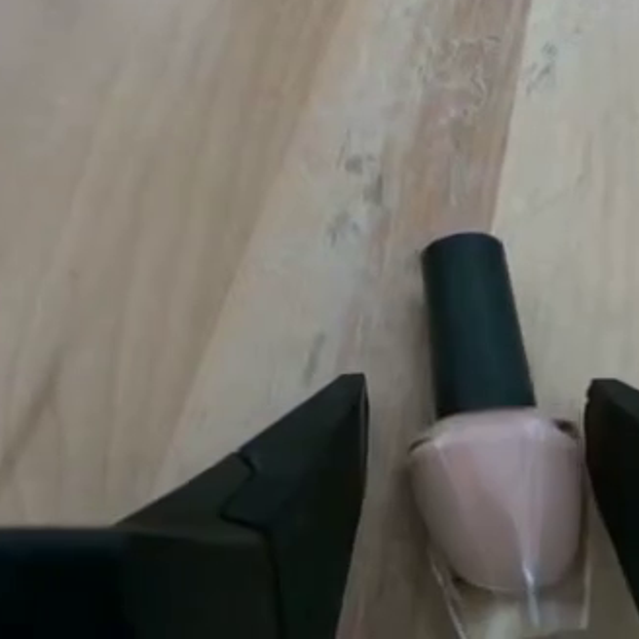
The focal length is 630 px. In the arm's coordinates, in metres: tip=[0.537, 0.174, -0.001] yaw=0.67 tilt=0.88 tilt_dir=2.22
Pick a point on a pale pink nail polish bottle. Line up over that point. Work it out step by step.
Pale pink nail polish bottle: pixel (495, 493)
Spot straight below the gripper: (471, 398)
Gap right in the picture ≈ 0.001 m
Gap up in the picture ≈ -0.020 m
Picture right, in the arm's axes = (cos(yaw), sin(yaw)) = (cos(0.67), sin(0.67)) = (0.784, 0.621)
Picture up, in the arm's axes = (-sin(yaw), cos(yaw)) = (-0.621, 0.784)
Move = gap right · picture right + gap up · picture up = 0.001 · (0.784, 0.621) + (-0.020) · (-0.621, 0.784) = (0.013, -0.015) m
New position = tip + move = (0.537, 0.174) + (0.013, -0.015) = (0.550, 0.159) m
Distance to move = √(0.013² + (-0.015)²) = 0.01985 m
Lined up before moving (within 0.02 m)? 0.01985 < 0.02, so yes
